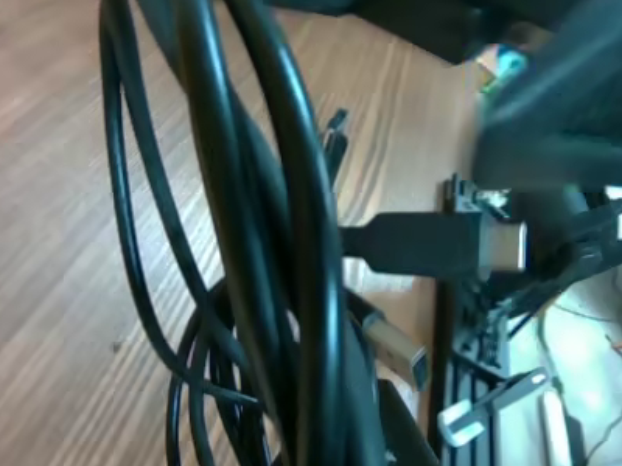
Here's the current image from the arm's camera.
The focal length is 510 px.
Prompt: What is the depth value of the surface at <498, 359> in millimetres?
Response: about 417 mm

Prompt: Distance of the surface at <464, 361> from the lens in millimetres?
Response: about 402 mm

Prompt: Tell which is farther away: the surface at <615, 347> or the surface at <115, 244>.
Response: the surface at <615, 347>

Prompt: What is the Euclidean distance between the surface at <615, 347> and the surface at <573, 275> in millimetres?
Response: about 2066 mm

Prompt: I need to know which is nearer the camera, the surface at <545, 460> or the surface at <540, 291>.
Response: the surface at <540, 291>

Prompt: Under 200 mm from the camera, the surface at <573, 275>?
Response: no

